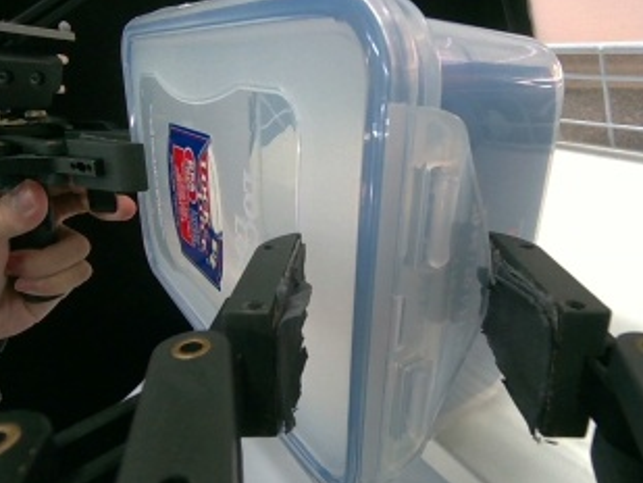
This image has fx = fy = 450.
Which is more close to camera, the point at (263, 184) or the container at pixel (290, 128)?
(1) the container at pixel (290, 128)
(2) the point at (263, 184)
1
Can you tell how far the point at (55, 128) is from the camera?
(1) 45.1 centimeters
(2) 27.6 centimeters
2
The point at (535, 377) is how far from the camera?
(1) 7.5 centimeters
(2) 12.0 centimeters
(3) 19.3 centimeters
1
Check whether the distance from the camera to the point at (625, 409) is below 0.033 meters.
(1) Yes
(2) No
2
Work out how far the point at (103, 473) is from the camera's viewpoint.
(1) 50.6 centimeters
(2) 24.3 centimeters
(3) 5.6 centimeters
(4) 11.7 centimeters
3
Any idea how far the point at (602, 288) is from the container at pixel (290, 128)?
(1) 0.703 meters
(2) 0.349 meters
2
